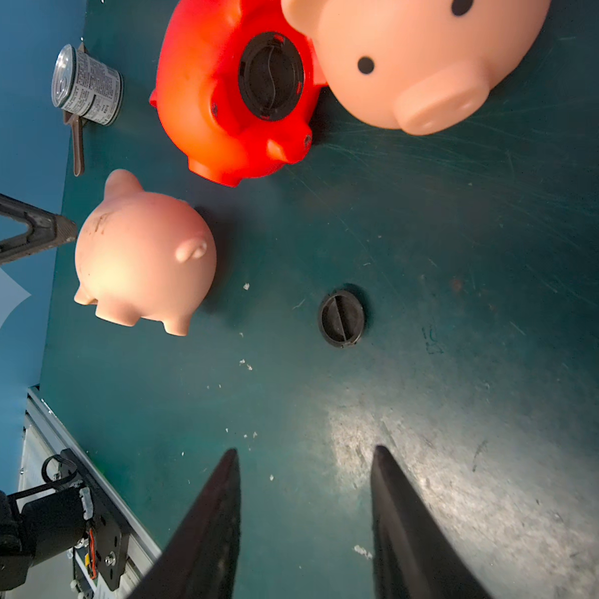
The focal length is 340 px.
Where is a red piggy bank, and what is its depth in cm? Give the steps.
Location: (235, 92)
Edge pixels: (158, 71), (314, 106)
Apparent span = √((314 - 158)² + (106 - 71)²) = 160 px
Real span ≈ 10.2 cm
Depth = focal length × real span / apparent span = 340 × 10.2 / 160 = 21.7 cm
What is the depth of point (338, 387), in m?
0.227
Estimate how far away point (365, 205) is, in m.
0.225
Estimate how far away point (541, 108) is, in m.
0.169
